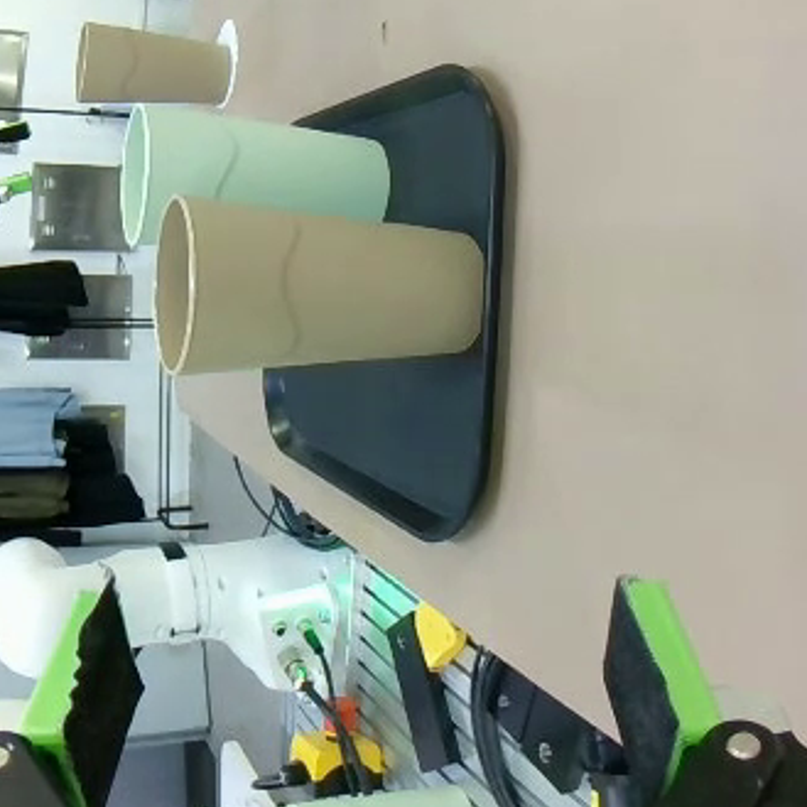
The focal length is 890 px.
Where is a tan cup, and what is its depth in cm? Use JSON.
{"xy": [325, 293], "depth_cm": 40.8}
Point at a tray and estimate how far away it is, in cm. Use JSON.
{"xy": [420, 445], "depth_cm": 51.8}
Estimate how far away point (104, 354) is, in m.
4.24
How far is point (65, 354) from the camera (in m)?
4.17
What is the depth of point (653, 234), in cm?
34.4
